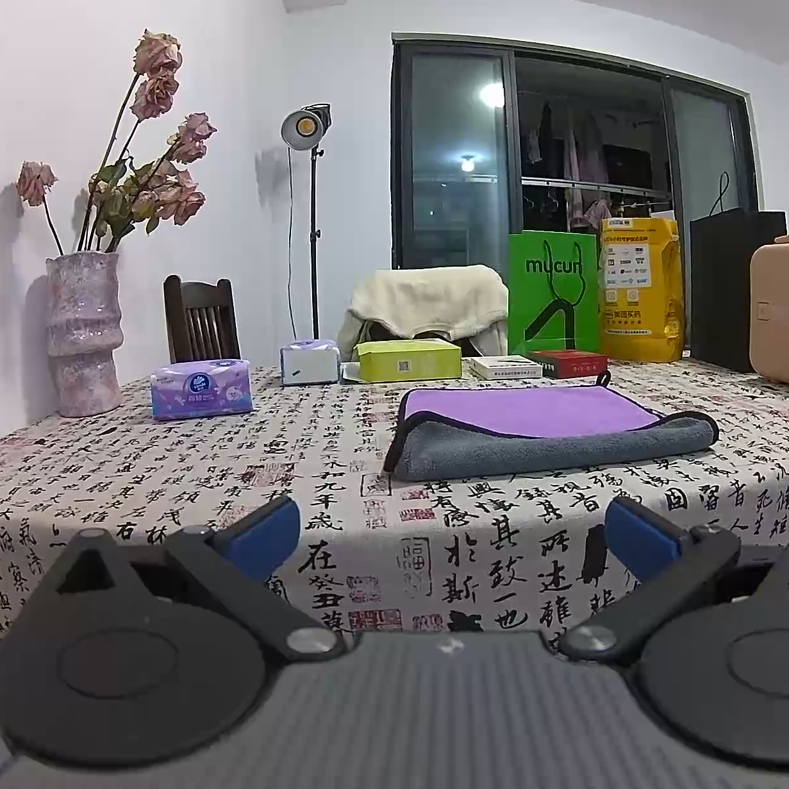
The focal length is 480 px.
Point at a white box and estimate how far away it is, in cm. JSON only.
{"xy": [304, 362], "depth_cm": 77.1}
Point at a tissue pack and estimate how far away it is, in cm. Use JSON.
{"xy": [194, 388], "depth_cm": 54.2}
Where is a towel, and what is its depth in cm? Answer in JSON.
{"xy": [461, 301], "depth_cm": 177.6}
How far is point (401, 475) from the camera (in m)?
0.361
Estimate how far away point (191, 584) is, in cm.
7.3
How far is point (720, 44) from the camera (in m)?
2.290
